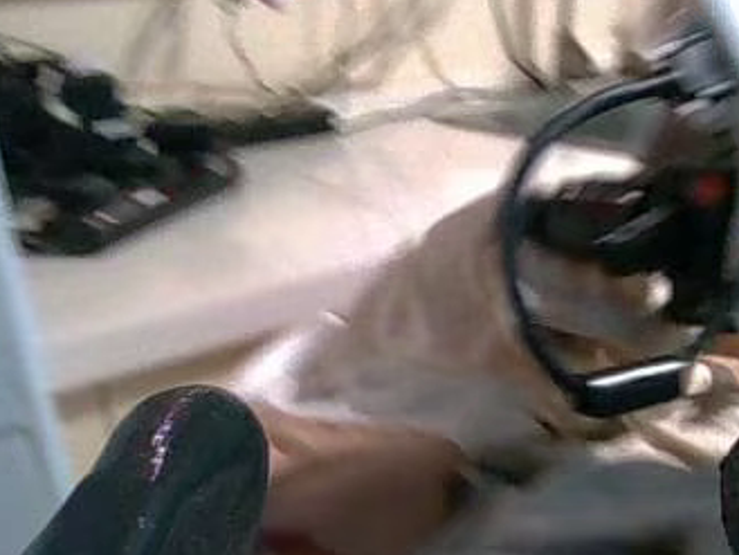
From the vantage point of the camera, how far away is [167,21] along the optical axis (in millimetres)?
987

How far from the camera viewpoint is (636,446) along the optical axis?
0.306 m

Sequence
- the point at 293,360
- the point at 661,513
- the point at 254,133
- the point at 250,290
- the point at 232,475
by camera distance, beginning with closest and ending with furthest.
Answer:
1. the point at 232,475
2. the point at 661,513
3. the point at 293,360
4. the point at 250,290
5. the point at 254,133

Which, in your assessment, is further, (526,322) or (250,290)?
(250,290)

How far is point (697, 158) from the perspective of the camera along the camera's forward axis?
28.4cm

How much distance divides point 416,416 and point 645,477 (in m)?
0.085

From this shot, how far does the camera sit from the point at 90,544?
67mm

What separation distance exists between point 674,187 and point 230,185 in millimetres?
556

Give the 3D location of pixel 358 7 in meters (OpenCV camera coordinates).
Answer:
(-0.012, -0.311, 1.099)

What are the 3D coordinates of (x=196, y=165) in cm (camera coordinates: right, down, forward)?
(-14.6, -9.4, 79.9)

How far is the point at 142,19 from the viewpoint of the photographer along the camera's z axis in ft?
3.200

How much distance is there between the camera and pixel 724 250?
0.281m

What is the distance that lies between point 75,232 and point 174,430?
0.605 metres

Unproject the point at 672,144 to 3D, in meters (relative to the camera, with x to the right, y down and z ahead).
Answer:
(0.097, -0.042, 0.294)

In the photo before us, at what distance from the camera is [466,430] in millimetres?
322

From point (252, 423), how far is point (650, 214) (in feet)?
0.731

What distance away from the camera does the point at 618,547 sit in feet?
0.909

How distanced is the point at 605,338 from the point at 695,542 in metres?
0.077

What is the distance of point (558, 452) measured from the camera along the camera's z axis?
1.022ft

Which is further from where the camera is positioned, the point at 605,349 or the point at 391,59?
the point at 391,59

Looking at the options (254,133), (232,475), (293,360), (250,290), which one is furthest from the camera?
(254,133)

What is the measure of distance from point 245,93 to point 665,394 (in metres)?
0.841
